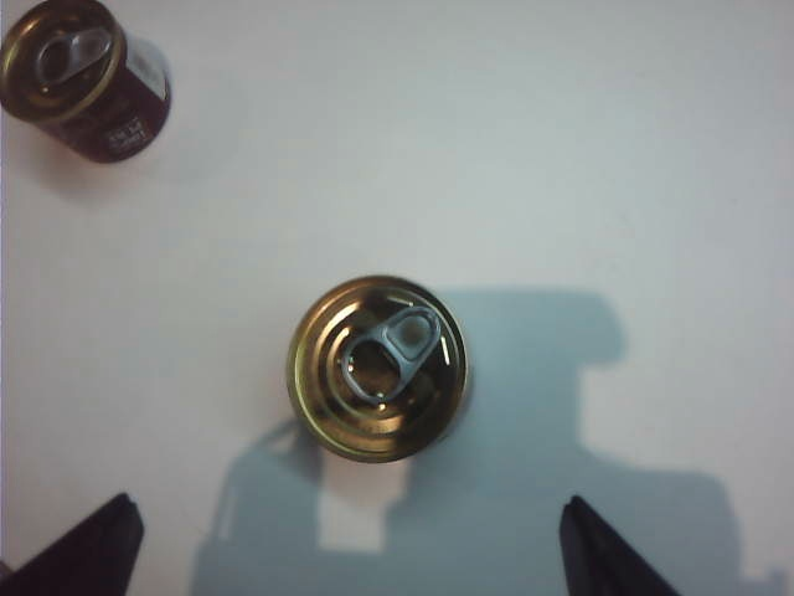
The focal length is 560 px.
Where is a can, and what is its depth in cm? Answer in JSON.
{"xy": [78, 80], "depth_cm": 21.5}
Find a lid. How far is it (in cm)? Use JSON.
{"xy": [62, 50], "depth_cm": 22.0}
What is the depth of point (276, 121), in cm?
23.7
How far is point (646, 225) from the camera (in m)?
0.196
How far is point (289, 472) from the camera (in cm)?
20.2
